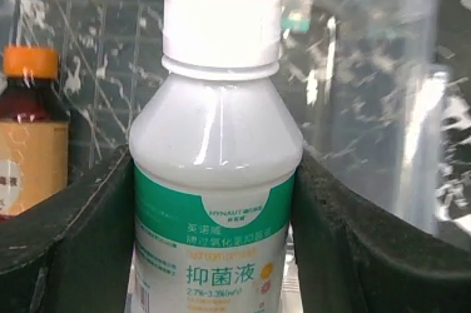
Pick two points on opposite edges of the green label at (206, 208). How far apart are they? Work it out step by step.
Actual size ≈ 3.9 cm
Endpoints: (136, 204), (288, 214)
Size in the image = sqrt((288 - 136)^2 + (214 - 204)^2) = 152 px
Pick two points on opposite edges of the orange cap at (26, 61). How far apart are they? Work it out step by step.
Actual size ≈ 2.7 cm
Endpoints: (3, 60), (56, 63)
Size in the image = sqrt((56 - 3)^2 + (63 - 60)^2) = 53 px
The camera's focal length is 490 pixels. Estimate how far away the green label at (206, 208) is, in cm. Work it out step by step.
Distance = focal length * actual size / size in the image = 490 * 3.9 / 152 = 12.6 cm
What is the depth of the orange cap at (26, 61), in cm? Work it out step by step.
Distance = focal length * actual size / size in the image = 490 * 2.7 / 53 = 25.0 cm
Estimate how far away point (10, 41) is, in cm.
30.0
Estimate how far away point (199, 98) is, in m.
0.116
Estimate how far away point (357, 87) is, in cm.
29.4
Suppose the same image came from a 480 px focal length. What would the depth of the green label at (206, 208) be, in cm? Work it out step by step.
Distance = focal length * actual size / size in the image = 480 * 3.9 / 152 = 12.3 cm
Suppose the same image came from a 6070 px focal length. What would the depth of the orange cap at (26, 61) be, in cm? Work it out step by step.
Distance = focal length * actual size / size in the image = 6070 * 2.7 / 53 = 309.2 cm
